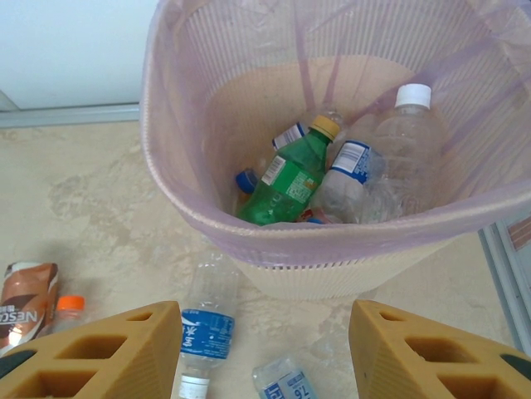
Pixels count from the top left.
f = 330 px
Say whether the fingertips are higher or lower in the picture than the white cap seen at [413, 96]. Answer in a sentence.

The fingertips are lower in the picture.

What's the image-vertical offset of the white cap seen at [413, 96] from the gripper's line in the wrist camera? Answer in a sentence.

The gripper's vertical error to the white cap seen at [413, 96], expressed in its own frame, is 20 millimetres up.

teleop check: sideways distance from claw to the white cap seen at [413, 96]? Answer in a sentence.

The TCP must translate sideways to align with the white cap seen at [413, 96], by 136 millimetres to the right.

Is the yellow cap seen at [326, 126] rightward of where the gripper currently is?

yes

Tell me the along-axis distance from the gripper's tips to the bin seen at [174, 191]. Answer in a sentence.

For the fingertips to be even with the bin, the arm must advance 85 millimetres.

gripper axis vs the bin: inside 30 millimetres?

no

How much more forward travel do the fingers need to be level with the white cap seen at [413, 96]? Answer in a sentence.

Depth-wise, along the approach, the white cap seen at [413, 96] lies in front of the fingers by 247 millimetres.

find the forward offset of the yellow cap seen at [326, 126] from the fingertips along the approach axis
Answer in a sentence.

For the fingertips to be even with the yellow cap seen at [326, 126], the arm must advance 279 millimetres.

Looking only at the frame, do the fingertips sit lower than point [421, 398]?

No.

